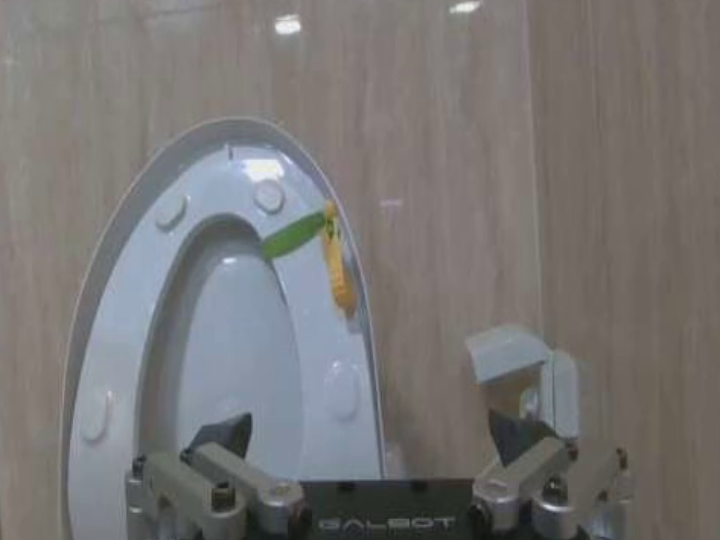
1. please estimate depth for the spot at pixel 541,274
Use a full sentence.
Relative to the camera, the spot at pixel 541,274 sits at a depth of 88.4 centimeters.
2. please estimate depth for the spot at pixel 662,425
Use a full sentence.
Relative to the camera, the spot at pixel 662,425 sits at a depth of 52.1 centimeters.
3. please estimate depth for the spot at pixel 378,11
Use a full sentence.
Relative to the camera, the spot at pixel 378,11 sits at a depth of 89.4 centimeters.
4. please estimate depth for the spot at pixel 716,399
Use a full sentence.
Relative to the camera, the spot at pixel 716,399 sits at a depth of 43.4 centimeters.
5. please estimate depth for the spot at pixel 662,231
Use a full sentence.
Relative to the camera, the spot at pixel 662,231 sits at a depth of 50.2 centimeters.
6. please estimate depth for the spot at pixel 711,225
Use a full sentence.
Relative to the camera, the spot at pixel 711,225 sits at a depth of 42.9 centimeters.
